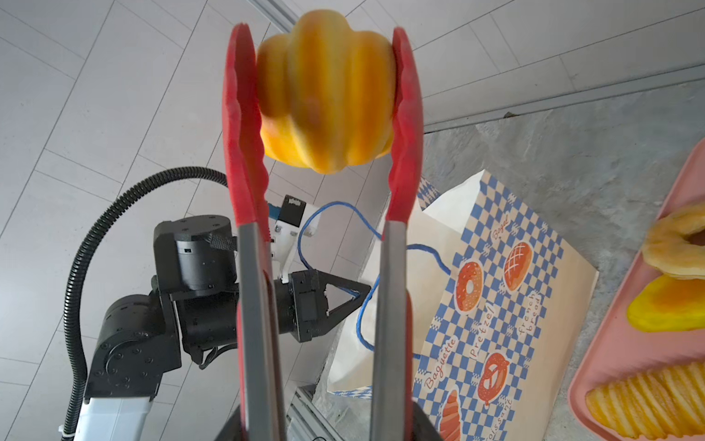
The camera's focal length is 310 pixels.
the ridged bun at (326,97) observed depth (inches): 4.7
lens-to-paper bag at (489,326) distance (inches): 13.3
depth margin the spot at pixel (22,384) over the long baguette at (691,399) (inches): 6.9
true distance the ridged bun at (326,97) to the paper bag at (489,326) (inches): 12.1
